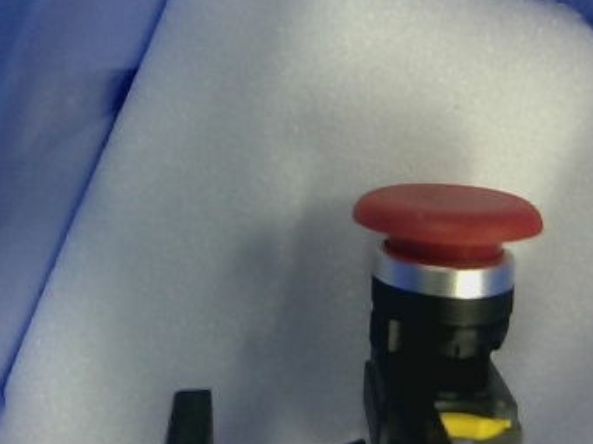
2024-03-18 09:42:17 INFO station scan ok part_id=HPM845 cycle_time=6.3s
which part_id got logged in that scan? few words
HPM845
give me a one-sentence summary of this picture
A mushroom-style push button with a red cap, silver collar and black body is seen over a pale foam-like surface with blue sides, with a dark gripper-like tip at the bottom edge.
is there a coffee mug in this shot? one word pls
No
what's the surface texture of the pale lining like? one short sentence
It looks matte and slightly grainy, like foam.
How far does the camera sit from the red button seen at (448, 249)?
167 millimetres
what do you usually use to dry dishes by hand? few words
A dish towel
